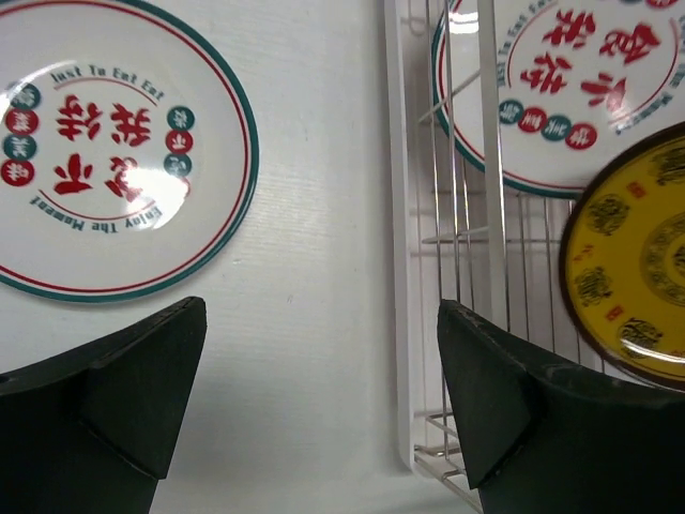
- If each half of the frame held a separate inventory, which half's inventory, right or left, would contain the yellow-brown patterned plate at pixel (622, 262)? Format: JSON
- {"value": "right"}
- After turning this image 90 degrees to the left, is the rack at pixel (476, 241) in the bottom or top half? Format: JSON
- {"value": "top"}
